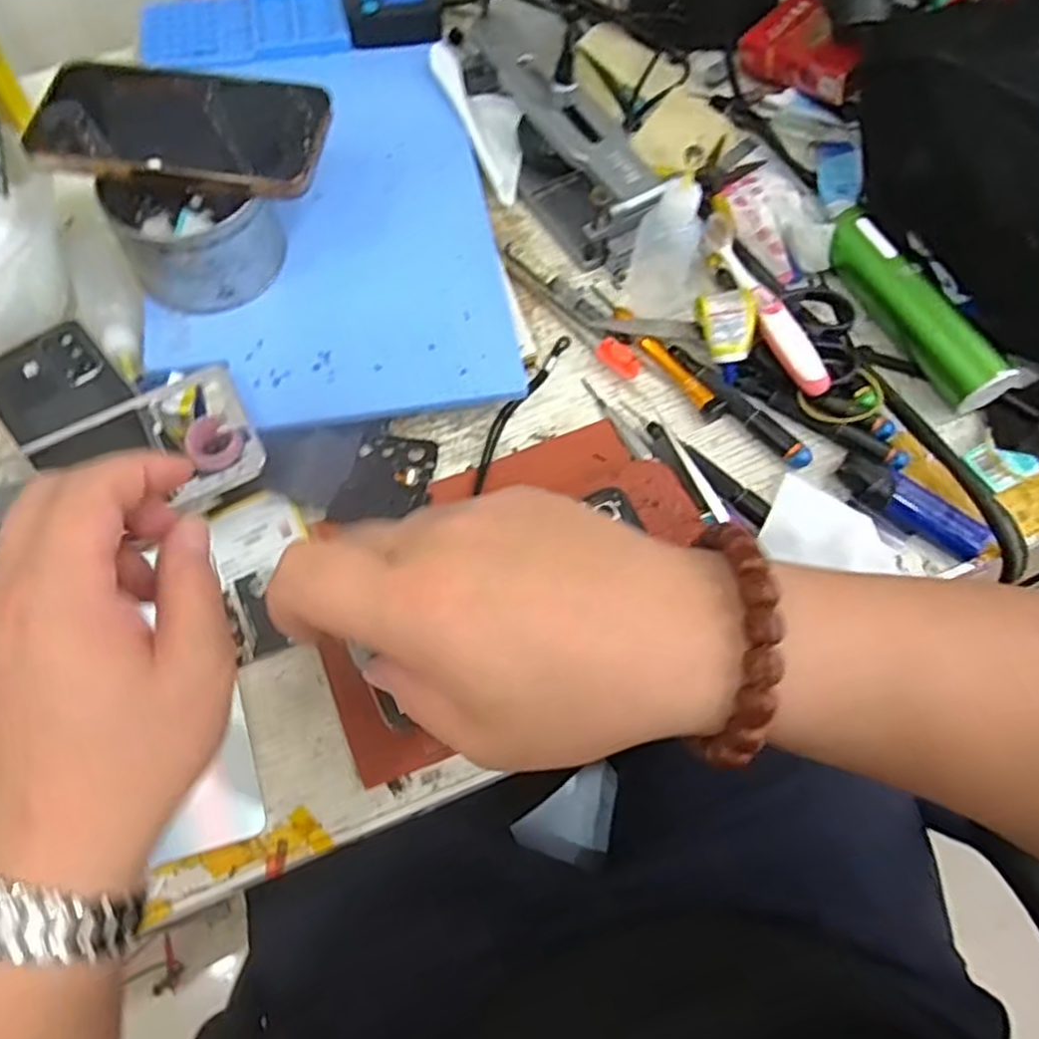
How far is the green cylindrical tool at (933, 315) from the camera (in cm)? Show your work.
Opposite edges: (833, 227), (998, 398)
Physical span parallel to the image plane ≈ 14.2 cm
Apparent span = √((998 - 833)² + (398 - 227)²) = 238 px
Focal length ≈ 740 px
Depth = focal length · physical span / apparent span = 740 · 14.2 / 238 = 44.2 cm
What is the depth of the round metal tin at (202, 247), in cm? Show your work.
Opposite edges: (99, 206), (287, 240)
Physical span parallel to the image plane ≈ 11.3 cm
Apparent span = √((287 - 99)² + (240 - 206)²) = 191 px
Depth = focal length · physical span / apparent span = 740 · 11.3 / 191 = 43.8 cm
